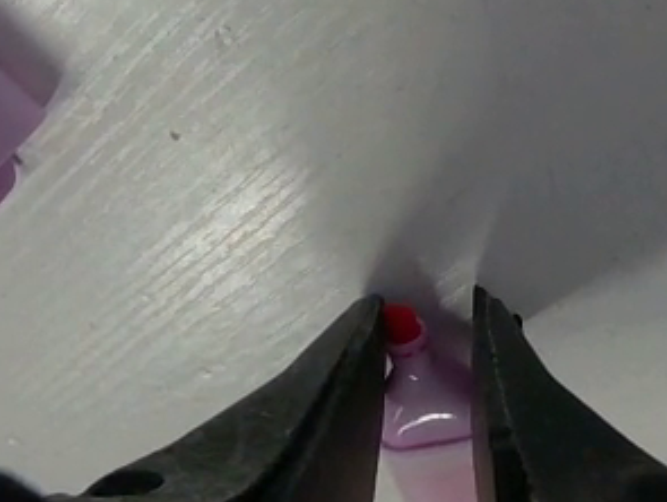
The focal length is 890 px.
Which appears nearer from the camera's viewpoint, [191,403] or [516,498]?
[516,498]

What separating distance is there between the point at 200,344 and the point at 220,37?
0.06 metres

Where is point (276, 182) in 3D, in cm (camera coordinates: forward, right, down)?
(13.7, -0.8, -1.1)

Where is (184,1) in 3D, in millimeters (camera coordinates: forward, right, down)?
(121, -20, -34)

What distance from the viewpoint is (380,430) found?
0.525 ft

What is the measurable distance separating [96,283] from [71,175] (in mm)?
21

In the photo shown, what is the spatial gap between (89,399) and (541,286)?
85 mm

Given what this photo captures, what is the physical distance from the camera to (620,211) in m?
0.13

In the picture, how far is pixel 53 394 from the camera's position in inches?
6.70

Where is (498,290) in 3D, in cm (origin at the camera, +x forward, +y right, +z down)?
(14.4, 2.7, 0.6)

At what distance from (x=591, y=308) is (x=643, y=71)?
0.04 metres

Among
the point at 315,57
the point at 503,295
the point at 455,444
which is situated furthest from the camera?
the point at 455,444

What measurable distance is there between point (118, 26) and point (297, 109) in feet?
0.09

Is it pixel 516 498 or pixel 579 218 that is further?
pixel 579 218

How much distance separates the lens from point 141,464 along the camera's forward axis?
0.278 ft

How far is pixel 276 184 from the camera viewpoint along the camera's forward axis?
0.450 ft

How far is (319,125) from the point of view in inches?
5.12

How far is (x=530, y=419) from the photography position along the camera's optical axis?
0.300 feet

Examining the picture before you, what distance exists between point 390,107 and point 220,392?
66 millimetres

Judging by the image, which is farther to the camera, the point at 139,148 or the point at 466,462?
the point at 466,462

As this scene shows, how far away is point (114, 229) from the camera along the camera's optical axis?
0.478 feet

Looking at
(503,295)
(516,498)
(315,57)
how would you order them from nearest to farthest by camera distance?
(516,498), (315,57), (503,295)

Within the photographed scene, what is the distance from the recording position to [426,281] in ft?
0.48
